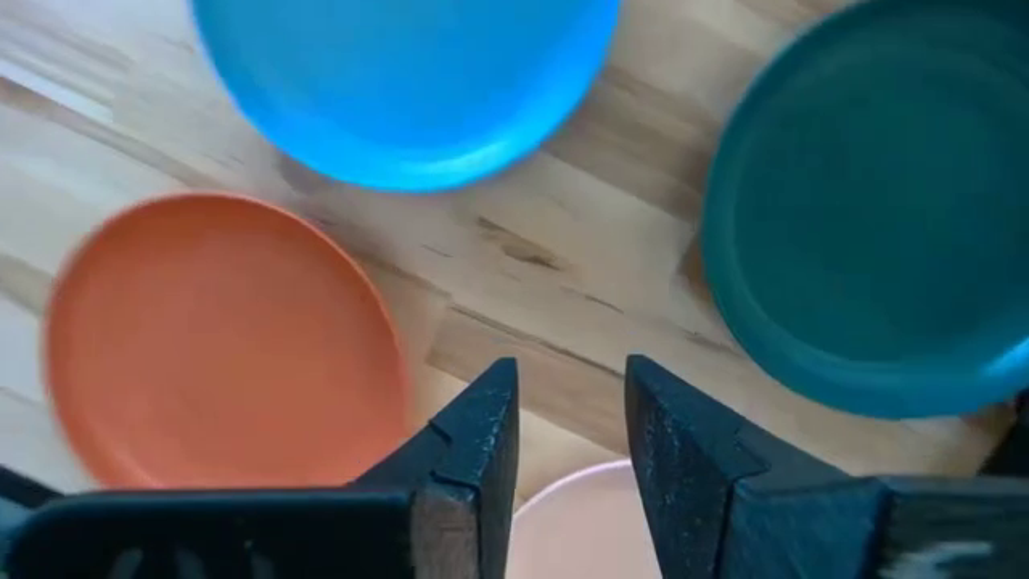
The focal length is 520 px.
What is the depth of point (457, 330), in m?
0.291
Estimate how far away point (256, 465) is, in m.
0.306
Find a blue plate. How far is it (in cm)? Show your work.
Location: (405, 90)
Edges: (233, 96), (581, 96)
Size in the image = 581 − 233 = 348 px
Physical size ≈ 16.4 cm
Depth = focal length × physical size / size in the image = 520 × 16.4 / 348 = 24.5 cm
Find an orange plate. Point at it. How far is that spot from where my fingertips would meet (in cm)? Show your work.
Where the fingertips would meet: pixel (574, 380), depth ≈ 10.9 cm
Orange plate: pixel (227, 385), depth ≈ 29.8 cm
Forward = object depth − fingertip depth = 29.8 − 10.9 = 18.9 cm
Right of the fingertips ≈ -18.2 cm
Down from the fingertips ≈ 3.6 cm
Distance = √(forward² + right² + down²) = √(18.9² + (-18.2)² + 3.6²) = 26.5 cm
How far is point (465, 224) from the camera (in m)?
0.279
